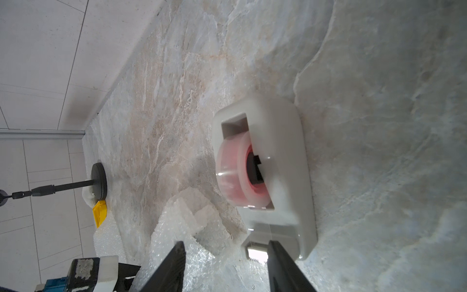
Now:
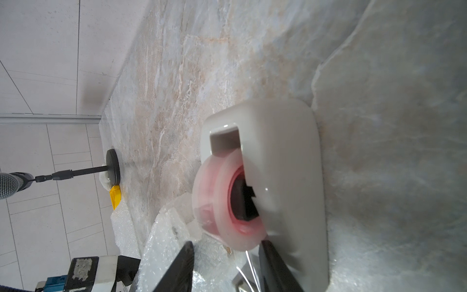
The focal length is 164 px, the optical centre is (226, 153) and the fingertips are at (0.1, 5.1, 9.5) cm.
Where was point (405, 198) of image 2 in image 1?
[361, 160]
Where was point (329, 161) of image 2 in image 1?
[310, 142]
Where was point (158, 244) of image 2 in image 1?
[169, 230]
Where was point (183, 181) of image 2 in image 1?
[182, 181]
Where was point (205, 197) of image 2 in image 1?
[228, 169]
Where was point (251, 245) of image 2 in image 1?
[265, 203]
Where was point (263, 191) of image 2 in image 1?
[269, 159]
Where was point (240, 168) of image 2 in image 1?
[250, 147]
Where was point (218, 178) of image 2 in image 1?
[238, 153]
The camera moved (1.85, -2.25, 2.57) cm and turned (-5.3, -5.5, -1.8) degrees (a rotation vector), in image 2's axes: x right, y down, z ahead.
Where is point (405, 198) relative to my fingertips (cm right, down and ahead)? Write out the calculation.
Match in image 1: (361, 160)
Lens distortion: small
Corrected for the turn = (361, 160) rotated by (5.3, 5.5, 1.8) degrees = (390, 150)
Disparity in y = 150 - 198 = -48 px
Pixels from centre = 150 - 153 = -3 px
Depth = (focal length * move down - pixels from centre * move ahead) / disparity = (164 * (-2.25) - (-3) * 2.57) / (-48) = (-369 - (-7.71)) / (-48) = -361.29 / (-48) = 7.5 cm
Right of the camera ~ 8.3 cm
Down from the camera ~ 1.9 cm
From the fingertips = (right, down, depth) - fingertips = (8.3, 1.9, 7.5) - (0.1, 5.1, 9.5) = (8.2, -3.2, -2.0) cm
Would the fingertips close on that exact spot? no
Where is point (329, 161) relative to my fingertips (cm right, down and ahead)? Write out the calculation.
Match in image 1: (310, 142)
Lens distortion: small
Corrected for the turn = (310, 142) rotated by (5.3, 5.5, 1.8) degrees = (333, 129)
Disparity in y = 129 - 161 = -32 px
Pixels from centre = 129 - 153 = -24 px
Depth = (focal length * move down - pixels from centre * move ahead) / disparity = (164 * (-2.25) - (-24) * 2.57) / (-32) = (-369 - (-61.68)) / (-32) = -307.32 / (-32) = 9.6 cm
Right of the camera = (x - centre x) * depth / focal length = (329 - 226) * 9.6 / 164 = 6.0 cm
Down from the camera = (y - centre y) * depth / focal length = (161 - 153) * 9.6 / 164 = 0.5 cm
From the fingertips = (right, down, depth) - fingertips = (6.0, 0.5, 9.6) - (0.1, 5.1, 9.5) = (5.9, -4.6, 0.1) cm
Would the fingertips close on that exact spot? no
